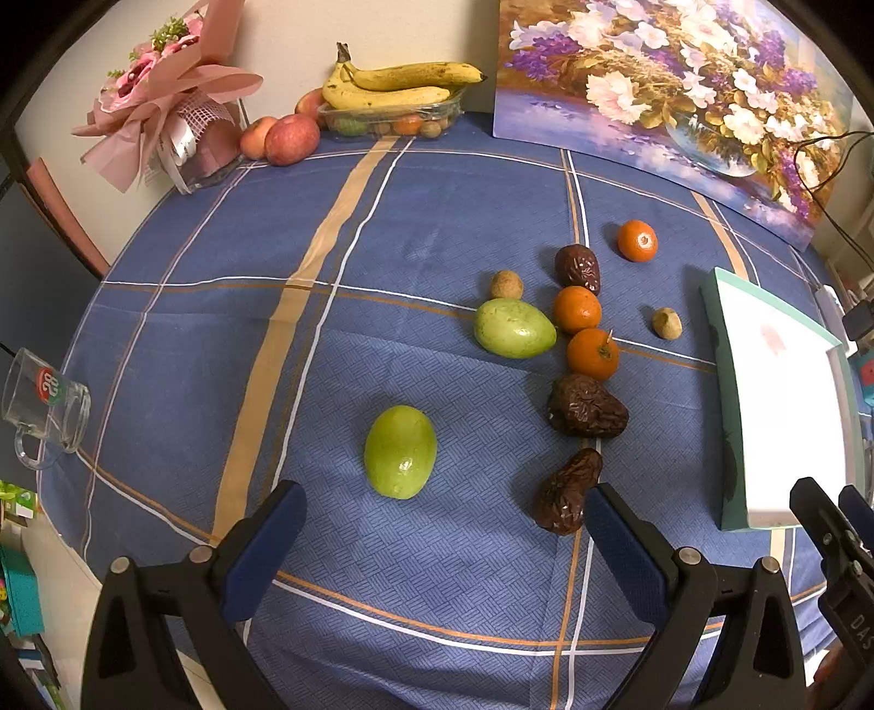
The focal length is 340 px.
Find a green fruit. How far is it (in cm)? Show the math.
Location: (402, 442)
Opposite edges: (388, 496), (411, 407)
Apparent size = √((411 − 388)² + (496 − 407)²) = 92 px
Real size ≈ 4.8 cm
Distance = focal length × real size ÷ apparent size = 340 × 4.8 ÷ 92 = 17.7 cm
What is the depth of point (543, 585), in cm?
16.2
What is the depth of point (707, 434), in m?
0.192
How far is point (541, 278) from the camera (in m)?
0.245
